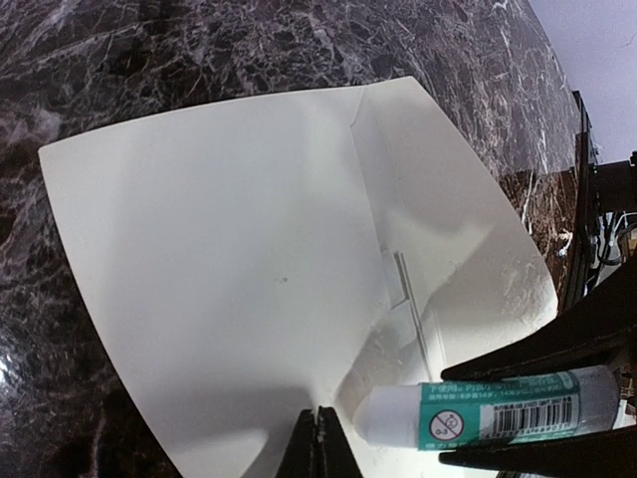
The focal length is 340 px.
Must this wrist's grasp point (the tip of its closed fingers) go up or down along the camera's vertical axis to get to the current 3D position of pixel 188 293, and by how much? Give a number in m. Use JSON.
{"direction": "up", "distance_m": 0.041}

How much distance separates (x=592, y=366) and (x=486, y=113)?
155 millimetres

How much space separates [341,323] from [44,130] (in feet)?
0.33

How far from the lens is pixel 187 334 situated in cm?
7.8

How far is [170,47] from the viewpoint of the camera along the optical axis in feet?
0.26

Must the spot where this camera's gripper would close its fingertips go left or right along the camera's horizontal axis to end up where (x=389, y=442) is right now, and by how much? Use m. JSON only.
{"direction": "right", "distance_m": 0.022}

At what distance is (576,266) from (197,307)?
1.203 ft

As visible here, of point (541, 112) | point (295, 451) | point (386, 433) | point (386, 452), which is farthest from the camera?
point (541, 112)

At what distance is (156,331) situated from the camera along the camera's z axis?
7.4 centimetres

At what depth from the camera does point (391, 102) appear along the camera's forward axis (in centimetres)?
12.6

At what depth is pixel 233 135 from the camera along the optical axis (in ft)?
0.29

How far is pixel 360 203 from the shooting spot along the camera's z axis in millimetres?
114

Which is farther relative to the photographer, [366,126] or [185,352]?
[366,126]

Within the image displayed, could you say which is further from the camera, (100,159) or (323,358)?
(323,358)

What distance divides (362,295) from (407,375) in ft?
0.13

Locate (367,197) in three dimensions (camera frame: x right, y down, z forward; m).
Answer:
(0.020, -0.015, 0.116)

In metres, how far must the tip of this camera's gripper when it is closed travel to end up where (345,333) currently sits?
0.03

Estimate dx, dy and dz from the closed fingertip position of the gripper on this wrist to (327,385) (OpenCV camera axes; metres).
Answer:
(0.003, -0.008, 0.008)

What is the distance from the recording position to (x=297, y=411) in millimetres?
93

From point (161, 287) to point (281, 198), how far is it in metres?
0.04

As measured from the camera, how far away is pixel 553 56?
0.33m

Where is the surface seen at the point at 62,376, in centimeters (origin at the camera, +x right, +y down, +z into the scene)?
(-5.8, 3.2, 6.1)

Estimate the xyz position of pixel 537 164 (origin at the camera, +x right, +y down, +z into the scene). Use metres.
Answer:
(0.178, -0.059, 0.221)

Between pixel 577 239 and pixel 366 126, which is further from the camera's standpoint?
pixel 577 239

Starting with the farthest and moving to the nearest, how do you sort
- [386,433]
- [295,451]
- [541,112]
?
[541,112], [386,433], [295,451]

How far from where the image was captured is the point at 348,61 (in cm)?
11.6

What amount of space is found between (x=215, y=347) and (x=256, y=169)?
0.160ft
